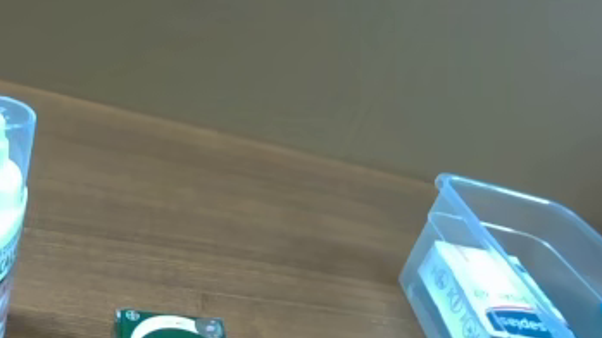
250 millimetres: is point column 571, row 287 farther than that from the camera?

yes

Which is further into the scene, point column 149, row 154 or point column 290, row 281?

point column 149, row 154

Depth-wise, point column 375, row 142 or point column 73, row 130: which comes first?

point column 73, row 130

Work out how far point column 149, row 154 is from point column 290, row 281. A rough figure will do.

196 millimetres

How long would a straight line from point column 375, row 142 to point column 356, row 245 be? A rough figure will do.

193 millimetres

